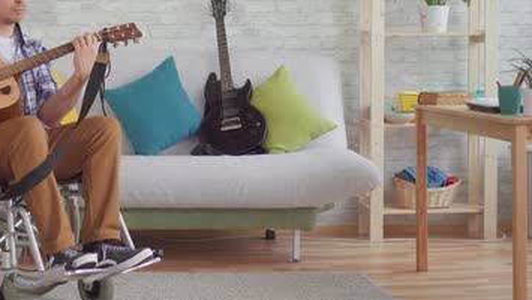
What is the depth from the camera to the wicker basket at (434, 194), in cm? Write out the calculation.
Edge pixels: (391, 192), (456, 196)
Actual size across the view ≈ 28.9 cm
Apparent size = √((456 − 391)² + (196 − 192)²) = 65 px
Focal length ≈ 1100 px
Distance from the camera = focal length × actual size ÷ apparent size = 1100 × 28.9 ÷ 65 = 489.1 cm
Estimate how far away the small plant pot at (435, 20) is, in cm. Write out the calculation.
Edge pixels: (437, 5), (437, 33)
Actual size across the view ≈ 12.5 cm
Apparent size = 33 − 5 = 28 px
Distance from the camera = focal length × actual size ÷ apparent size = 1100 × 12.5 ÷ 28 = 491.1 cm
